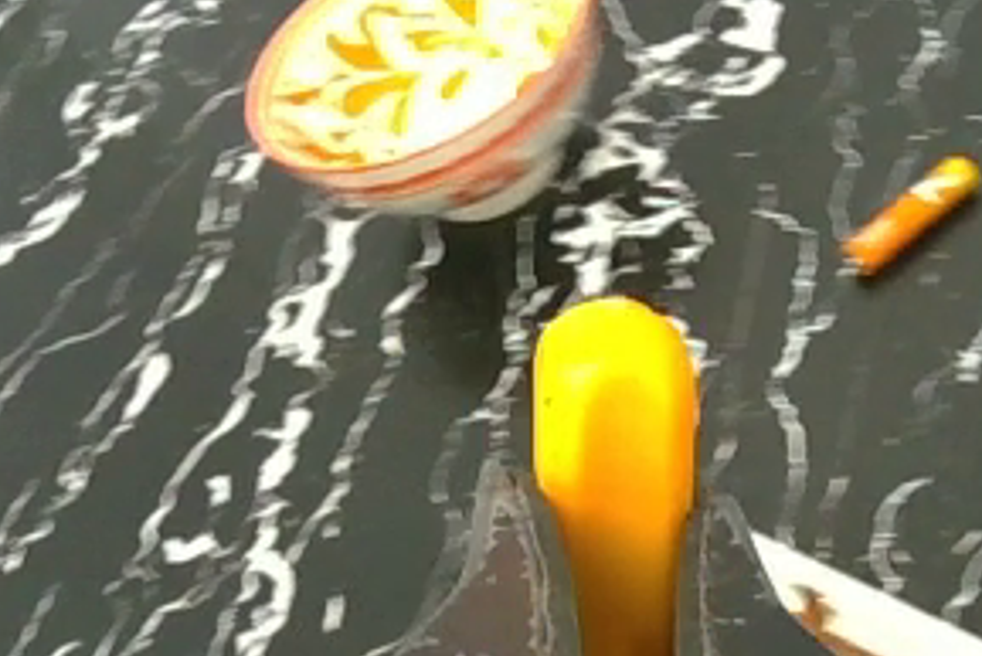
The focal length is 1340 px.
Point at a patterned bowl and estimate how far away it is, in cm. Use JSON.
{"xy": [423, 86], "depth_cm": 46.1}
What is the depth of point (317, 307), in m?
0.441
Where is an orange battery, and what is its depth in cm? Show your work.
Pixel: (949, 181)
Edge pixels: (852, 264), (973, 165)
Size in the image = √((973 - 852)² + (264 - 165)²) = 156 px
True size ≈ 4.5 cm
Depth = focal length × true size / size in the image = 1340 × 4.5 / 156 = 38.7 cm
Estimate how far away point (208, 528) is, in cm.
39.6
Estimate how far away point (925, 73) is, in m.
0.416
